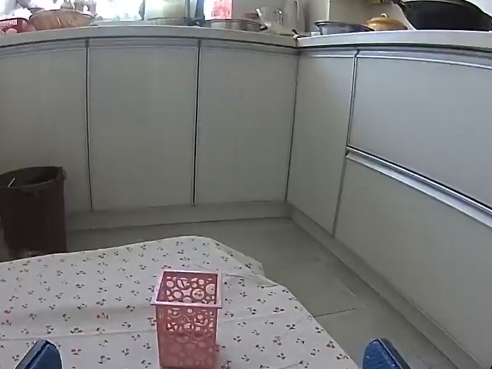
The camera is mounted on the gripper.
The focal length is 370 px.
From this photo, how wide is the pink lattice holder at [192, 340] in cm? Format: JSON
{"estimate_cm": 6.9}
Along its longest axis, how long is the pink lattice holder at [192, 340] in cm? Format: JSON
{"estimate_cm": 12.2}
